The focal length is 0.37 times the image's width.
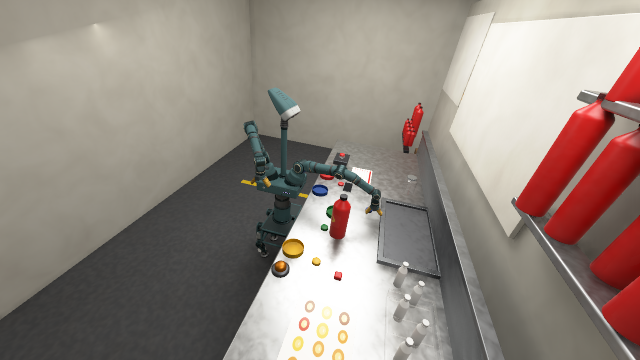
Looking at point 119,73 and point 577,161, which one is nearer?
point 577,161

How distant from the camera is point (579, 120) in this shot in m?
0.88

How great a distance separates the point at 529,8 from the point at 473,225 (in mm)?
1593

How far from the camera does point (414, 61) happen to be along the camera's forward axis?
13.429ft

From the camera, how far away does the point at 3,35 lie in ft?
5.44

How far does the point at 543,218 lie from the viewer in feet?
3.52

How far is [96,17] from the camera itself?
214.8cm

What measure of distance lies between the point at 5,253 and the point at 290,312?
2.30m

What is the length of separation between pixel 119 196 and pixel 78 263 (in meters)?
0.71

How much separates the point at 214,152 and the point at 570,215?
4.32 meters

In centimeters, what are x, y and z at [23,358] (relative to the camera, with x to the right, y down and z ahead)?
(-209.5, 126.1, 176.5)

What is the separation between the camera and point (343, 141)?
135.06 inches

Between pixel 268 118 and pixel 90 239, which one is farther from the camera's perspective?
pixel 268 118

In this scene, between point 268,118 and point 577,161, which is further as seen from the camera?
point 268,118

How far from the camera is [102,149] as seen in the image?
2432 millimetres

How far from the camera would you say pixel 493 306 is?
4.716 feet

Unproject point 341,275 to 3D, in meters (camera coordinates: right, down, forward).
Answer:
(0.134, 0.593, 1.552)

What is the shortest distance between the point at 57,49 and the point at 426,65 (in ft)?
14.52

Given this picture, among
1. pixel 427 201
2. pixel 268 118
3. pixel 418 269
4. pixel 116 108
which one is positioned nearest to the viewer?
pixel 418 269

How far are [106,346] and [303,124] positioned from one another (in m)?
4.23

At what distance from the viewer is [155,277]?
2.39m

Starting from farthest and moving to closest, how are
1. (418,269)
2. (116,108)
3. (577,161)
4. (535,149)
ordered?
(116,108)
(418,269)
(535,149)
(577,161)

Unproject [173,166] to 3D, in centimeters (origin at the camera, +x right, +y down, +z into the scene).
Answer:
(-198.5, -18.3, 338.5)
